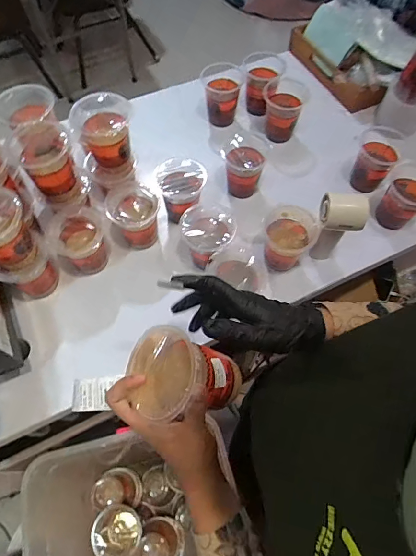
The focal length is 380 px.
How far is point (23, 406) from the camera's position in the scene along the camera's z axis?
1.909 feet

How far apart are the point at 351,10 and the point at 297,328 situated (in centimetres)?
79.2

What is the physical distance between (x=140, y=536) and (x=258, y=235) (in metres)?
0.624

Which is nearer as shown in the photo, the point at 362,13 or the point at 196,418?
the point at 196,418

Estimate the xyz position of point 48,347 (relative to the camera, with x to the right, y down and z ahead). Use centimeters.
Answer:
(-26.1, 11.4, 61.6)

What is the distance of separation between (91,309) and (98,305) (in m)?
0.013

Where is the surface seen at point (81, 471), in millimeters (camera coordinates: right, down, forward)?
(-249, 380, 745)

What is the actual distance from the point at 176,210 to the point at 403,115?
53.7cm

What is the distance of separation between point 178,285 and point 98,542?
0.578 meters

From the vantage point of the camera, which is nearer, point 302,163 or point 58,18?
point 302,163

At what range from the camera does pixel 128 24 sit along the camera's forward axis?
194.8 cm

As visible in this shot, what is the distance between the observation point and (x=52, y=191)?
1.983 feet

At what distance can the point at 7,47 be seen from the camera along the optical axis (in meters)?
1.907

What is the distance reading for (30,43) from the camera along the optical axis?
196.7 centimetres

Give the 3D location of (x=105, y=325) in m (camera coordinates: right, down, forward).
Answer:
(-0.174, 0.080, 0.643)

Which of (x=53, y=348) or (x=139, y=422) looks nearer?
(x=139, y=422)

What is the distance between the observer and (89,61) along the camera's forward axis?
206.0 cm

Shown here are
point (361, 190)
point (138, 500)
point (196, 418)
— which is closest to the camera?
point (196, 418)

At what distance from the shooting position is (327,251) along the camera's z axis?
0.691 meters

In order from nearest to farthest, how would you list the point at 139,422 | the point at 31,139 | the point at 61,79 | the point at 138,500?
the point at 139,422 < the point at 31,139 < the point at 138,500 < the point at 61,79

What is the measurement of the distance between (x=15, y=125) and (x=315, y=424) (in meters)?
0.603

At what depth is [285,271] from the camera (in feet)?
2.203

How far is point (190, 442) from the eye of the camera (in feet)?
1.169
